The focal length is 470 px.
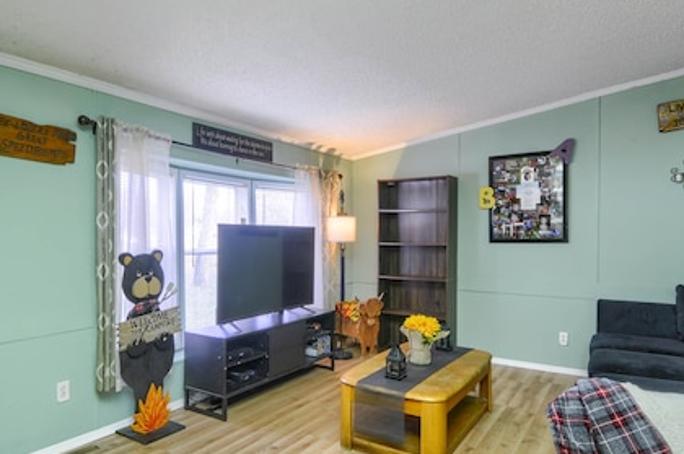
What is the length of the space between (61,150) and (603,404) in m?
2.90

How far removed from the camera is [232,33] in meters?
2.51

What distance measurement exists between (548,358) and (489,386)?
128 cm

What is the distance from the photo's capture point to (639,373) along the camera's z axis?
8.91ft

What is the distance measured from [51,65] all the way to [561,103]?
12.6 ft

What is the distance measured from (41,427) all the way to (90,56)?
2.06m

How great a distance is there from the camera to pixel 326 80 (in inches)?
128

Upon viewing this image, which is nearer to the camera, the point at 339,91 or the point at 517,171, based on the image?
the point at 339,91

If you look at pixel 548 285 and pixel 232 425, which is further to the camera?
pixel 548 285

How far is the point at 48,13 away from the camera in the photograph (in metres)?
2.18

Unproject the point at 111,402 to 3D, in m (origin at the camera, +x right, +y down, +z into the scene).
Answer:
(-1.46, 1.12, 2.88)

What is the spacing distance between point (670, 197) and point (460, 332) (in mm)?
2119

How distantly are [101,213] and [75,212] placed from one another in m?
0.14

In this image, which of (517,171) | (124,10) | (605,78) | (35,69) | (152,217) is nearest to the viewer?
(124,10)

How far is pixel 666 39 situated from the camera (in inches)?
123

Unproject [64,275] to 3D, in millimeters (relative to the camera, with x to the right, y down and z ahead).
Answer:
(-1607, 288, 2691)

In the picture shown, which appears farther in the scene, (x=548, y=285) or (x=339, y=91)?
(x=548, y=285)

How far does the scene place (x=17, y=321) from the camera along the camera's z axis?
2.47 meters

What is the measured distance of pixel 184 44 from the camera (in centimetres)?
258

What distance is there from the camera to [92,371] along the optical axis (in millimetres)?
2780

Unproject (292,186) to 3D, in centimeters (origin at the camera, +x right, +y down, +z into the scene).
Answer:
(-49, -38, 469)

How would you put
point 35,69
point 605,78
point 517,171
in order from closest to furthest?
point 35,69
point 605,78
point 517,171

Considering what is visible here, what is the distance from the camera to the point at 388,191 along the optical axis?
5221 millimetres
